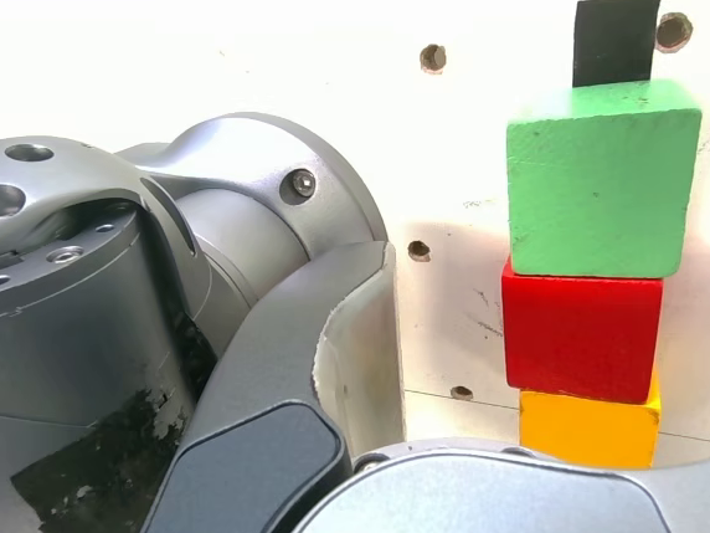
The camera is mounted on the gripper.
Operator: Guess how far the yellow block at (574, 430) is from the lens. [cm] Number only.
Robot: 15.1
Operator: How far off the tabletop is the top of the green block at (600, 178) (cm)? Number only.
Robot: 4.0
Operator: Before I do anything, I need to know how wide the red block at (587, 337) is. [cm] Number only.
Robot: 3.9
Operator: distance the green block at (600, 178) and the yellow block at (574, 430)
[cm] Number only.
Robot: 8.1
